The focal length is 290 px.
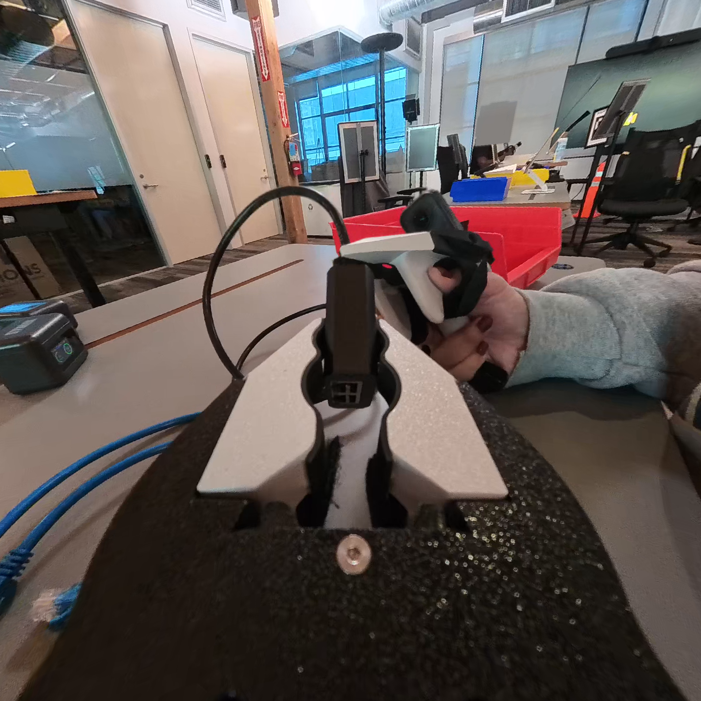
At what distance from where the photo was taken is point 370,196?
2.14 metres

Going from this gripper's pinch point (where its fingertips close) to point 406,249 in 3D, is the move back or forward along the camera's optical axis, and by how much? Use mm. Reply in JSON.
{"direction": "forward", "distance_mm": 25}

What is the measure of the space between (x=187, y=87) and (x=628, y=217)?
488.7 centimetres

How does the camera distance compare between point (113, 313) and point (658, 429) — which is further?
point (113, 313)

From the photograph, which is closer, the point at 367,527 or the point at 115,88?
the point at 367,527

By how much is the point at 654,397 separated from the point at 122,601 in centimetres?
33.8

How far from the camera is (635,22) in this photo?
12.851 feet

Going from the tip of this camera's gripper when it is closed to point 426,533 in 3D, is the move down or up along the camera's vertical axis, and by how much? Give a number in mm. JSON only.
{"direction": "down", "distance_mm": 49}

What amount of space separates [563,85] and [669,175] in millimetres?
3287

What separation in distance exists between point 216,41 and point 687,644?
18.494 ft

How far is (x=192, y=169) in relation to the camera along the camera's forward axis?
12.512ft

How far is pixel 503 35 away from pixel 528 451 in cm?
717.8

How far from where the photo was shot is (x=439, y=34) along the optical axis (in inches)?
192.83

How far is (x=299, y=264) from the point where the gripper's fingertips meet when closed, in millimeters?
564

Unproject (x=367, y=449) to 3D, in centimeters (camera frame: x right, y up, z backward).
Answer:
(1.2, -7.1, -21.0)

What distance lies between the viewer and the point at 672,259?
98.15 inches

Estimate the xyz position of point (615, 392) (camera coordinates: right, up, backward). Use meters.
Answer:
(0.220, -0.035, -0.245)

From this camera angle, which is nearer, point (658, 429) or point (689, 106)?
point (658, 429)

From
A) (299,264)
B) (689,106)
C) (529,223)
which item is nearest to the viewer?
(529,223)

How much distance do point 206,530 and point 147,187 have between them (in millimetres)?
4520

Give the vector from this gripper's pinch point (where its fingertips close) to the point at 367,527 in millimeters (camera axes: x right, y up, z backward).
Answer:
(9, -116, -13)

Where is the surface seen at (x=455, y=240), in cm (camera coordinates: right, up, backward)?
(6.9, 7.3, -19.5)

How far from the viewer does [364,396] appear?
122 mm

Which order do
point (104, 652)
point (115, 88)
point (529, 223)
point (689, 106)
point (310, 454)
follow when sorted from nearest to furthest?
point (104, 652)
point (310, 454)
point (529, 223)
point (115, 88)
point (689, 106)

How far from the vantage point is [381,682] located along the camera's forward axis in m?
0.04

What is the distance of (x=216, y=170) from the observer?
13.076ft

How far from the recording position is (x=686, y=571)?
13.7cm
